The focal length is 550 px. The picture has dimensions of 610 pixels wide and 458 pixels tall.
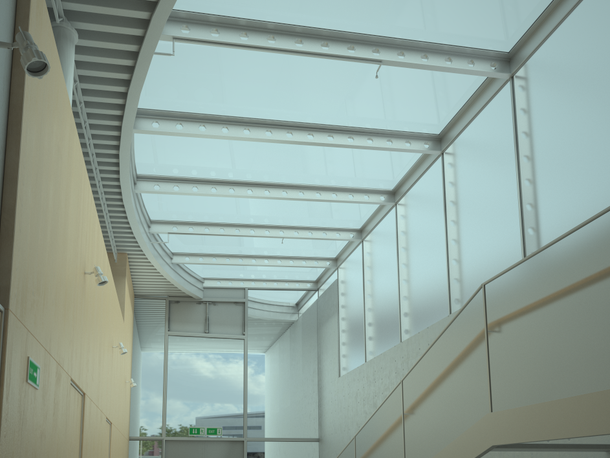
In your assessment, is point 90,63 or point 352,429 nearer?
point 90,63

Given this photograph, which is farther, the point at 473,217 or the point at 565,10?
the point at 473,217

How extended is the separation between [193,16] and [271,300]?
352 inches

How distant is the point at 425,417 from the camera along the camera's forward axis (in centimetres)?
486

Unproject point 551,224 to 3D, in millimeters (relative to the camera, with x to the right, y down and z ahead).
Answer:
(2624, -36, 6159)

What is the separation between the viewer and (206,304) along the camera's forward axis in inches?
556

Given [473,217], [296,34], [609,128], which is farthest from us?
[473,217]

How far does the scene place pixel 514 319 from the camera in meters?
3.87

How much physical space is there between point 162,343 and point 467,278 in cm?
838

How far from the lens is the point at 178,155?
29.3ft

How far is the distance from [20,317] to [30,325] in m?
0.23

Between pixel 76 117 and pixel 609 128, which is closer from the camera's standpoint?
pixel 609 128

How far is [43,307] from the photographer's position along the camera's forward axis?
11.8 ft

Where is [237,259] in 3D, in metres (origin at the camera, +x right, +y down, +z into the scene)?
(-1.54, 0.68, 12.95)

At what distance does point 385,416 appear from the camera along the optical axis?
573cm

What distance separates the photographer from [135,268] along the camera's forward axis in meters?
12.0

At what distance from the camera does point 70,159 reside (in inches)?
186

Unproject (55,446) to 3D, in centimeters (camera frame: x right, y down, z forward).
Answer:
(-187, 157, 382)

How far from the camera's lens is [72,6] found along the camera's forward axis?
18.4ft

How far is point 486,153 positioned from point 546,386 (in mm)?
4794

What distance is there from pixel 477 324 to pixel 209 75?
15.2 feet

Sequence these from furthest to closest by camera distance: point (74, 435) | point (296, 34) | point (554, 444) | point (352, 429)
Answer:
point (352, 429), point (296, 34), point (74, 435), point (554, 444)

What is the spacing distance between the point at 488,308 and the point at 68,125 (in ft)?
11.6
